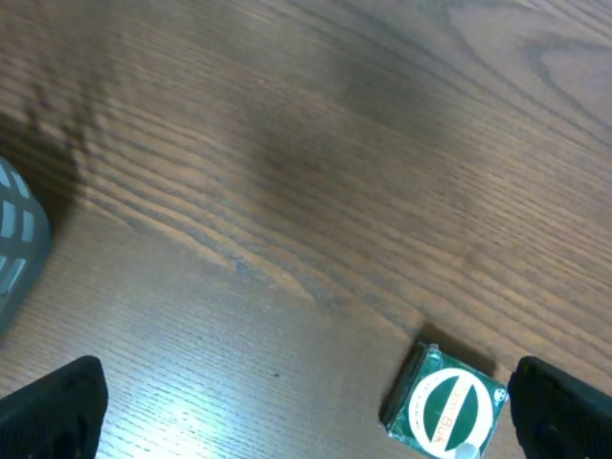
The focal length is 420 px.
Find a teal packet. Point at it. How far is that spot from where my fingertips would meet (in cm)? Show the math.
Where the fingertips would meet: at (300, 382), depth ~ 9.5 cm
Teal packet: at (440, 414), depth ~ 26.6 cm
Ahead = object depth - fingertip depth = 26.6 - 9.5 = 17.1 cm
Right of the fingertips ~ 8.7 cm
Down from the fingertips ~ 8.2 cm
Total distance = sqrt(ahead**2 + right**2 + down**2) = sqrt(17.1**2 + 8.7**2 + 8.2**2) = 20.9 cm
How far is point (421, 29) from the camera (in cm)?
33.3
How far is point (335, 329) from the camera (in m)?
0.29
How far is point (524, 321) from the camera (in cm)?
30.7
